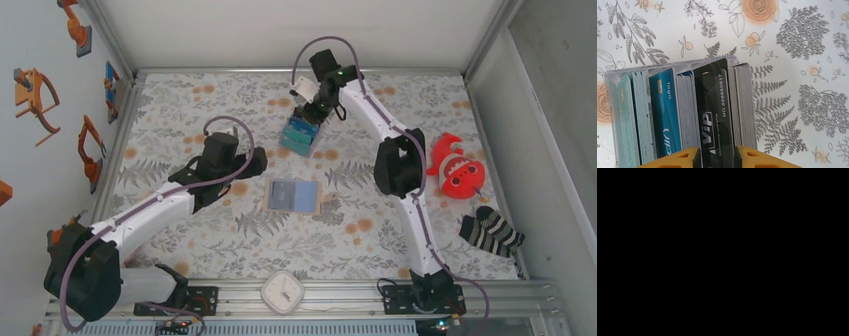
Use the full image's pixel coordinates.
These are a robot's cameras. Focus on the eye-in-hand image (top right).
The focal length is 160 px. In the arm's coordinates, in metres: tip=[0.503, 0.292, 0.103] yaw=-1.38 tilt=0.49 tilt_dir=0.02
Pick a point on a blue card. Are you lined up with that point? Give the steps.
Blue card: at (664, 116)
Where the gripper would land: (715, 146)
Offset right in the image ~ -0.037 m
Offset up in the image ~ 0.019 m
Image right, in the arm's axes = (cos(yaw), sin(yaw)) = (cos(-1.38), sin(-1.38)) = (0.190, -0.982)
Image up, in the arm's axes = (-sin(yaw), cos(yaw)) = (0.982, 0.190)
Move = offset right * image right + offset up * image up = -0.037 * (0.190, -0.982) + 0.019 * (0.982, 0.190) = (0.012, 0.040) m
New position = tip + move = (0.503, 0.292) + (0.012, 0.040) = (0.515, 0.332) m
Length of the move = sqrt(0.012**2 + 0.040**2) = 0.042 m
Lined up (within 0.02 m)? 0.042 >= 0.02, so no
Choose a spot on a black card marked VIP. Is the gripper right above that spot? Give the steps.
Black card marked VIP: at (716, 116)
Where the gripper would land: (715, 146)
Offset right in the image ~ 0.001 m
Offset up in the image ~ 0.020 m
Image right, in the arm's axes = (cos(yaw), sin(yaw)) = (cos(-1.38), sin(-1.38)) = (0.190, -0.982)
Image up, in the arm's axes = (-sin(yaw), cos(yaw)) = (0.982, 0.190)
Move = offset right * image right + offset up * image up = 0.001 * (0.190, -0.982) + 0.020 * (0.982, 0.190) = (0.020, 0.003) m
New position = tip + move = (0.503, 0.292) + (0.020, 0.003) = (0.523, 0.295) m
Length of the move = sqrt(0.020**2 + 0.003**2) = 0.02022 m
Lined up (within 0.02 m)? 0.02022 >= 0.02, so no
